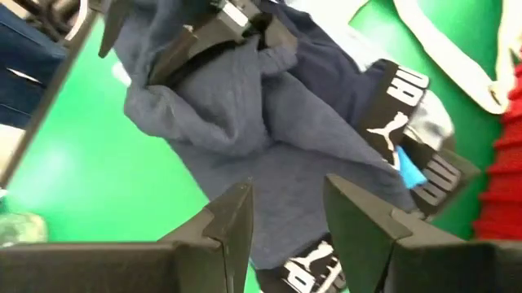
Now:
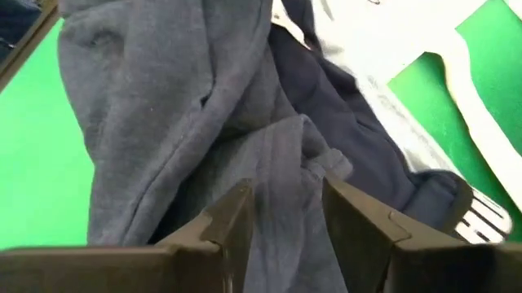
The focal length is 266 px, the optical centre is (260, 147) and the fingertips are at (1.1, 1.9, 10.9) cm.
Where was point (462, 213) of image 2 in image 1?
[390, 80]
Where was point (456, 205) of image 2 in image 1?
[385, 75]
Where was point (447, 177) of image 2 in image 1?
[380, 62]
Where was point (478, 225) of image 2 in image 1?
[403, 86]
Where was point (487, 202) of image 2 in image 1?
[411, 71]
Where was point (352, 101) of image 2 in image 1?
[311, 32]
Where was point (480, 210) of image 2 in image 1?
[404, 76]
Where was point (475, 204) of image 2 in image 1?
[401, 73]
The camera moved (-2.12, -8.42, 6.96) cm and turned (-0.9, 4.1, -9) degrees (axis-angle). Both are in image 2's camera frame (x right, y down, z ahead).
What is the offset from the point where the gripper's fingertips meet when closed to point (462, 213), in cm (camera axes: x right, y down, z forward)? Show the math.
Match in image 1: (390, 80)
Lens distortion: small
With the camera's turn undone = (390, 80) rotated by (0.9, -4.1, 9) degrees = (376, 97)
Disparity in y = 97 - 213 = -116 px
Pixels from centre = 97 - 147 = -50 px
Depth = (focal length · move down - pixels from centre · move ahead) / disparity = (266 · (-8.42) - (-50) · 6.96) / (-116) = (-2239.72 - (-348)) / (-116) = -1891.72 / (-116) = 16.3 cm
Right of the camera = (x - centre x) · depth / focal length = (462 - 260) · 16.3 / 266 = 12.4 cm
Down from the camera = (y - centre y) · depth / focal length = (213 - 147) · 16.3 / 266 = 4.0 cm
From the fingertips = (right, down, depth) - fingertips = (12.4, 4.0, 16.3) - (1.1, 1.9, 10.9) = (11.3, 2.1, 5.4) cm
If I closed now, would that point be between the fingertips? no
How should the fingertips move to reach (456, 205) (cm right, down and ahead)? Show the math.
Match in image 1: (385, 75)
Lens distortion: small
With the camera's turn undone = (385, 75) rotated by (0.9, -4.1, 9) degrees = (373, 91)
Disparity in y = 91 - 205 = -114 px
Pixels from centre = 91 - 147 = -56 px
Depth = (focal length · move down - pixels from centre · move ahead) / disparity = (266 · (-8.42) - (-56) · 6.96) / (-114) = (-2239.72 - (-389.76)) / (-114) = -1849.96 / (-114) = 16.2 cm
Right of the camera ≈ 12.1 cm
Down from the camera ≈ 3.6 cm
From the fingertips = (right, down, depth) - fingertips = (12.1, 3.6, 16.2) - (1.1, 1.9, 10.9) = (11.0, 1.7, 5.3) cm
If I closed now, would that point be between the fingertips? no
